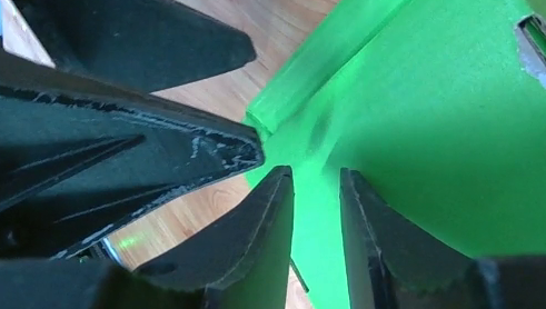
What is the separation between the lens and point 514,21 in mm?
98

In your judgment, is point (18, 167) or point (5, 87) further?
point (18, 167)

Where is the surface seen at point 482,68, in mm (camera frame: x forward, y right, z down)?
(106, 49, -20)

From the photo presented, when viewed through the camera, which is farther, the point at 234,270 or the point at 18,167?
the point at 18,167

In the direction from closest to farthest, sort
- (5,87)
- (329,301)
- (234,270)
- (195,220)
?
1. (234,270)
2. (5,87)
3. (329,301)
4. (195,220)

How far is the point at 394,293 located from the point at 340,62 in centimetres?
10.2

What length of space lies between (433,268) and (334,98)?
3.29 inches

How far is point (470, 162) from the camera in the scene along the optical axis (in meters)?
0.115

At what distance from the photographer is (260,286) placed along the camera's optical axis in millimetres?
90

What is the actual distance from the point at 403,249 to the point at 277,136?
0.326 feet

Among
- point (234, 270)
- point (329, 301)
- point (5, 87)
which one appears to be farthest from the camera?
point (329, 301)

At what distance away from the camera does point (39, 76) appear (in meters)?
0.120

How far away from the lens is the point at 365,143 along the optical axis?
0.140 metres

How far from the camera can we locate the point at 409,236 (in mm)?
87

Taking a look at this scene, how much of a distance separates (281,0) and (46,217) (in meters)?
0.114

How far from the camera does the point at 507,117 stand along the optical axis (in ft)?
0.344

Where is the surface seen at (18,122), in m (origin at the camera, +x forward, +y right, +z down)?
(0.126, -0.063, -0.008)

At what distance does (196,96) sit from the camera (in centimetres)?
25.6

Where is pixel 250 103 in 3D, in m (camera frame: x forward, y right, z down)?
(0.205, -0.009, -0.022)

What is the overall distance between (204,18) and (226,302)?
14.3 centimetres

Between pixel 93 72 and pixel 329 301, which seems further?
pixel 93 72

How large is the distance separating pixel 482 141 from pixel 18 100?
0.372 ft

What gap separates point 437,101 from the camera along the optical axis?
0.386 ft
